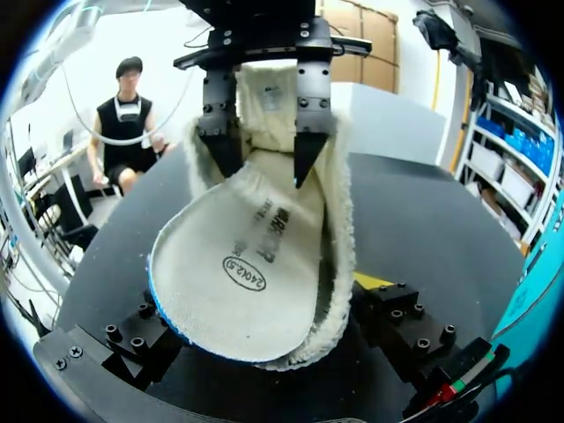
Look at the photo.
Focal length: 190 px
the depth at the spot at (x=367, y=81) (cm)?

~111.7 cm

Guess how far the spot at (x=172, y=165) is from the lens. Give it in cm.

~28.4 cm

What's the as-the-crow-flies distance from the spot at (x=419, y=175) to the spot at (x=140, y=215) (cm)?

~45.8 cm

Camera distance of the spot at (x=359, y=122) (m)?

~0.313 m

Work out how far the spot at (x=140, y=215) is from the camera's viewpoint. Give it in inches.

~6.7 in

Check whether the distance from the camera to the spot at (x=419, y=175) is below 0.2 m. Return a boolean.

false

